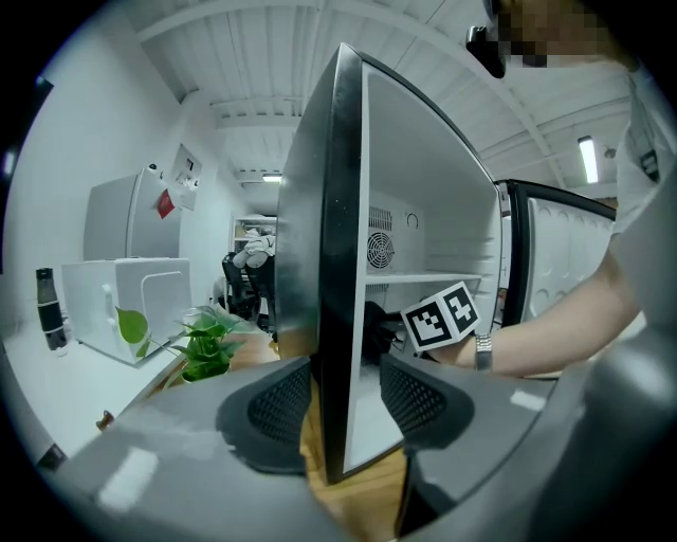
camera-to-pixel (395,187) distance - 0.320 meters.
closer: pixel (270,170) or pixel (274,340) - Pixel (274,340).
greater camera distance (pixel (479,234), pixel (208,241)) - Pixel (208,241).
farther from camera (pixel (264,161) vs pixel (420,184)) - Pixel (264,161).
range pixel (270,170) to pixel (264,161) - 0.377 meters.
